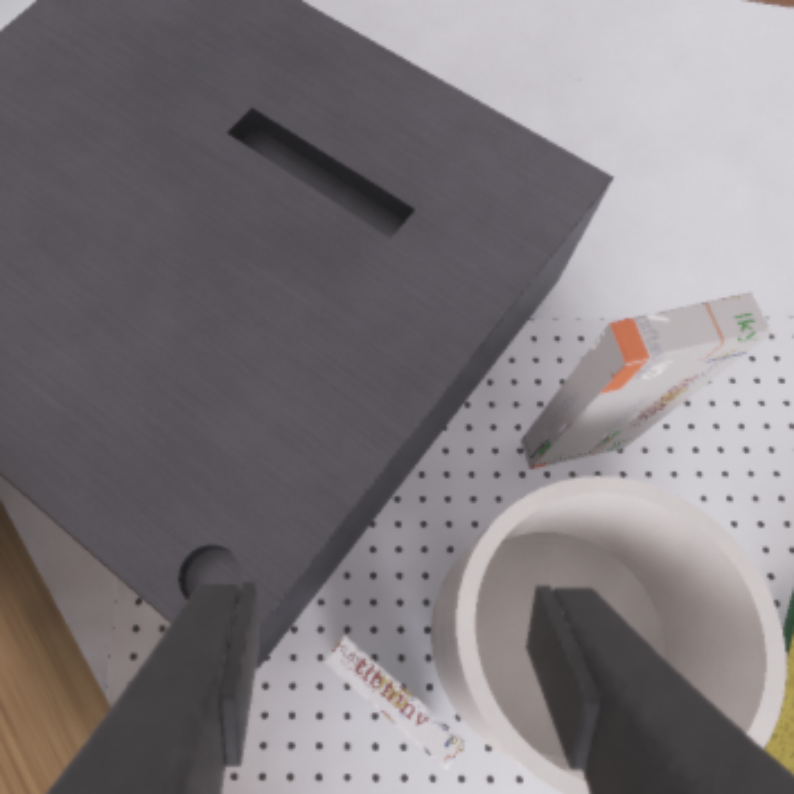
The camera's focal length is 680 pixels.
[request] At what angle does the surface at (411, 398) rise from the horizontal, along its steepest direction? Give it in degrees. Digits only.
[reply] 0
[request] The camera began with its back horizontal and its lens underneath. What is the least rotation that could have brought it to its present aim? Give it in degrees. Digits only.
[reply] 22
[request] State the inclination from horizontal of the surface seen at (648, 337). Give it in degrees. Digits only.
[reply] 0
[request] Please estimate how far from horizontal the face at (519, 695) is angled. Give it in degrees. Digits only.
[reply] 0
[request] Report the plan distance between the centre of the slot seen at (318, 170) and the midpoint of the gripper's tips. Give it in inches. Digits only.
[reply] 6
